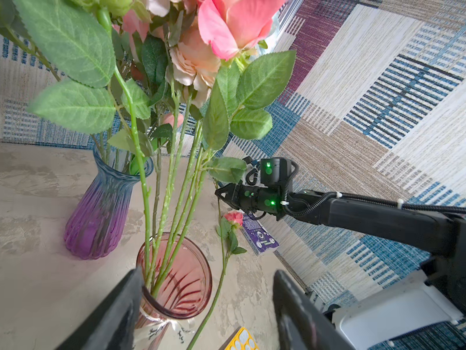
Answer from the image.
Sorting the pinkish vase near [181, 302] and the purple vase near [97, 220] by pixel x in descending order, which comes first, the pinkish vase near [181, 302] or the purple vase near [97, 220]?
the pinkish vase

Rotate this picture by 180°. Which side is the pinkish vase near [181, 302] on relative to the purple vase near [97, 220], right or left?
left

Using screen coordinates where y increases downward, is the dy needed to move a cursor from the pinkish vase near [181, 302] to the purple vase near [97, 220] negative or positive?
negative

